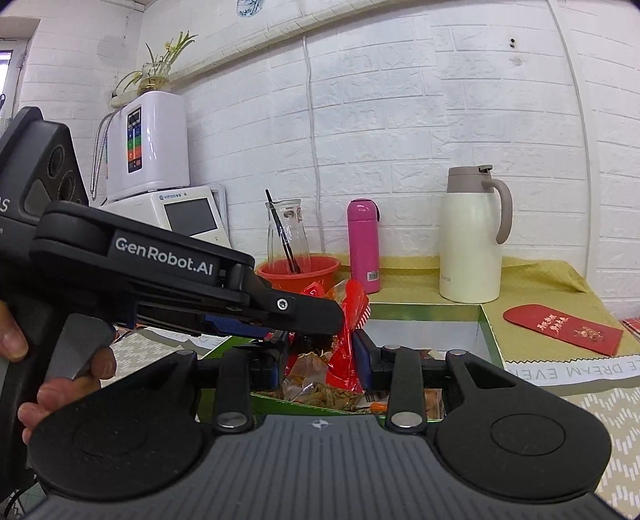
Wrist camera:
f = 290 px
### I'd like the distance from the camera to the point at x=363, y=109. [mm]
The point at x=363, y=109 sits about 639mm away.

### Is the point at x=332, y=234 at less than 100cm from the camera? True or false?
true

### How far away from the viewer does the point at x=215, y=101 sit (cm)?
About 78.5cm from the camera.

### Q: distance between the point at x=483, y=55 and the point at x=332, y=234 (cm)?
About 59.0cm.

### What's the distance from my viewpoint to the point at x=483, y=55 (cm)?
Roughly 49.1cm.

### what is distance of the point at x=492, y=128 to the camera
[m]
Roughly 0.534m.

